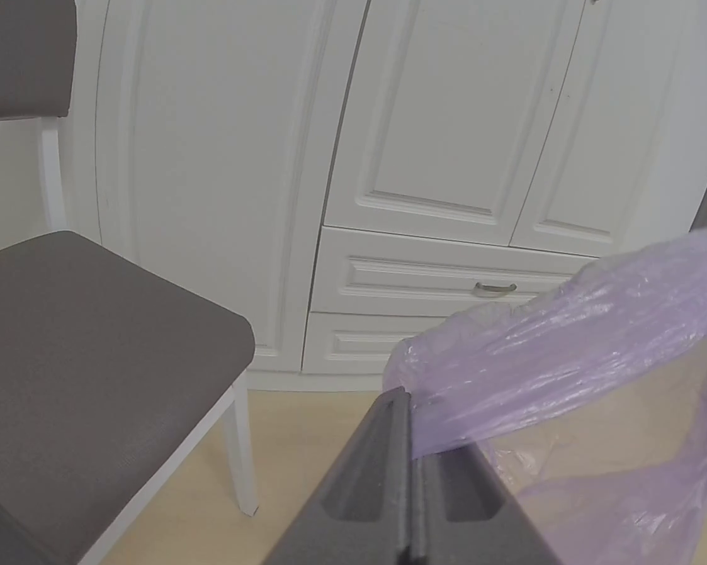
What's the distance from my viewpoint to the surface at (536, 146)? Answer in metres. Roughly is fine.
The camera is 0.53 m from the surface at (536, 146).
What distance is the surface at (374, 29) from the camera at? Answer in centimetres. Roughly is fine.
The camera is 40 cm from the surface at (374, 29).
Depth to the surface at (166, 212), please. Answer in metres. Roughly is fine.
I'd estimate 0.52 m.
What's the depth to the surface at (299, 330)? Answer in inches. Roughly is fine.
Approximately 27 in.
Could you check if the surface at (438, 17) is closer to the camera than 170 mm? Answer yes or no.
No.
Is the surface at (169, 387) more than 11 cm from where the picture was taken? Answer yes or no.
Yes.
